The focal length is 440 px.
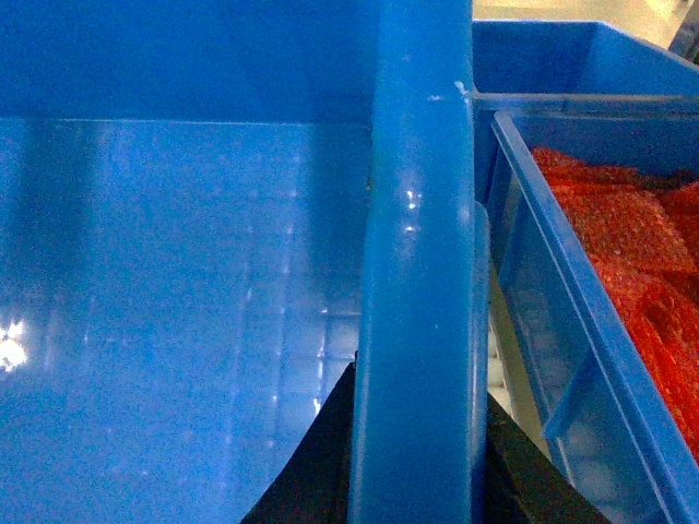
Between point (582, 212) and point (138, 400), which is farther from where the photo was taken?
point (582, 212)

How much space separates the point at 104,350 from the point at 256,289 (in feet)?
0.284

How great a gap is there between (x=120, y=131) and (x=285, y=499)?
0.275 m

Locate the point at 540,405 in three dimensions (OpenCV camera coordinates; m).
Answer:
(0.164, 0.122, 0.393)

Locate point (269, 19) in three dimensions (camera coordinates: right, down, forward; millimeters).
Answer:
(-39, -111, 193)

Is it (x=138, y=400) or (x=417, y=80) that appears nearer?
(x=417, y=80)

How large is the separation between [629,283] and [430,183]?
40.5 cm

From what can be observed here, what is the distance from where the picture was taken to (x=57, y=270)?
0.251 metres

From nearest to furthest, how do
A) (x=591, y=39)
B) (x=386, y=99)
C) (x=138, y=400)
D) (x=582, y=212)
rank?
(x=386, y=99)
(x=138, y=400)
(x=582, y=212)
(x=591, y=39)

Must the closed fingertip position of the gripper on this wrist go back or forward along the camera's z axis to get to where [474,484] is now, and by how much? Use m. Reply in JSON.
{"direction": "back", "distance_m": 0.032}

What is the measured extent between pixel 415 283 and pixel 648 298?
408 mm

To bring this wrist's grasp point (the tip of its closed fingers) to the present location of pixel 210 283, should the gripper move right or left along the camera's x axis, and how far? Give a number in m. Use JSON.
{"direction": "left", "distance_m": 0.088}

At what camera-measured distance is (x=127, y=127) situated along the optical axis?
0.886ft

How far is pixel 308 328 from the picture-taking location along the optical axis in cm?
22.9

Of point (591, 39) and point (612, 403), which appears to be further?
point (591, 39)

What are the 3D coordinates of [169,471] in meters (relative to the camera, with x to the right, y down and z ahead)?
(-0.092, 0.099, 0.215)

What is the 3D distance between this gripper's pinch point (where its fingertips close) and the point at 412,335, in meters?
0.038

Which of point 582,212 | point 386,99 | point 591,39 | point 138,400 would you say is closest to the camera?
point 386,99

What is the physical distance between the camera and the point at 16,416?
9.10 inches

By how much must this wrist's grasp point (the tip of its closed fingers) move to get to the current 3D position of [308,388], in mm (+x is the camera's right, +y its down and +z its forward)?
(-34, 37, 121)

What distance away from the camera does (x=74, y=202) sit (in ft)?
0.856

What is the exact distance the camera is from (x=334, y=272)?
0.238 metres

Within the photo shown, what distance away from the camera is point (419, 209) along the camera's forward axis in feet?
0.229

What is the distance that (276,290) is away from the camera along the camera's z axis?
233mm

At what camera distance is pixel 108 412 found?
0.222m

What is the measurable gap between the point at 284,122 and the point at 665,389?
32.9 centimetres

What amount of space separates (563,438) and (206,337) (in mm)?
287
